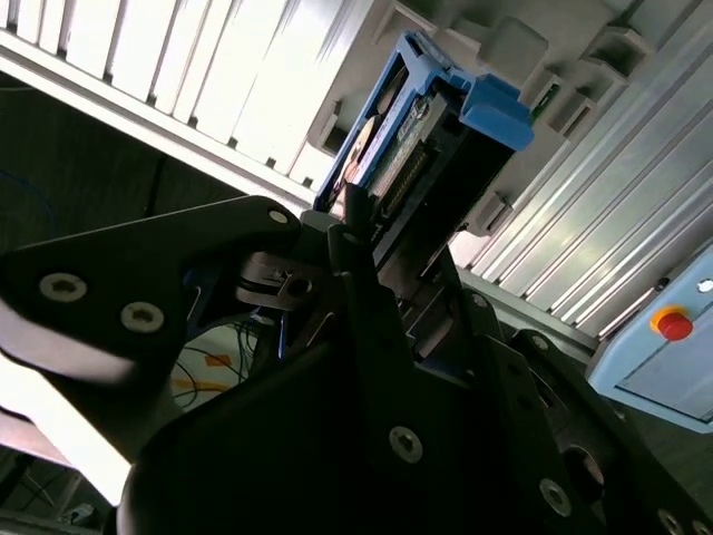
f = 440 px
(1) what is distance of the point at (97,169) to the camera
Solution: 50.8 in
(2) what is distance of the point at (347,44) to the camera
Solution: 14.5 in
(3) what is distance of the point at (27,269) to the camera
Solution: 2.7 in
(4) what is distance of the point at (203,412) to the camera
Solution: 2.5 in
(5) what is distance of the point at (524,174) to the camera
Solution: 16.4 in
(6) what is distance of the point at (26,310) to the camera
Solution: 2.5 in
